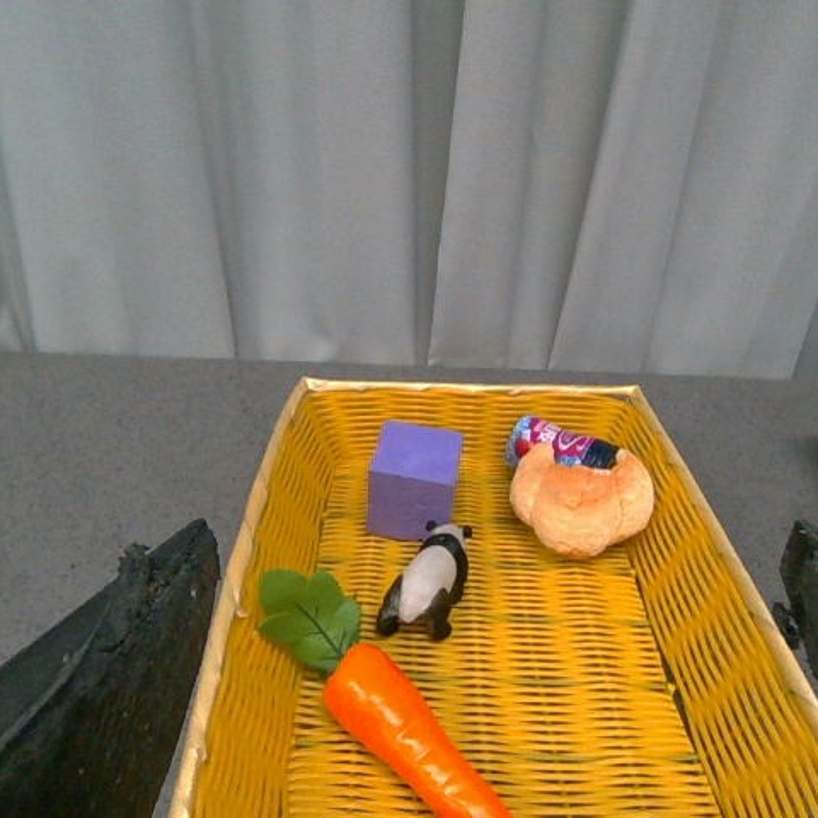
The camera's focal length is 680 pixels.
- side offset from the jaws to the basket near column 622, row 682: 10 cm right.
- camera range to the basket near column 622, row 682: 40 cm.
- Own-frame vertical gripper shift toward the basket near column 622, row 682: Down.
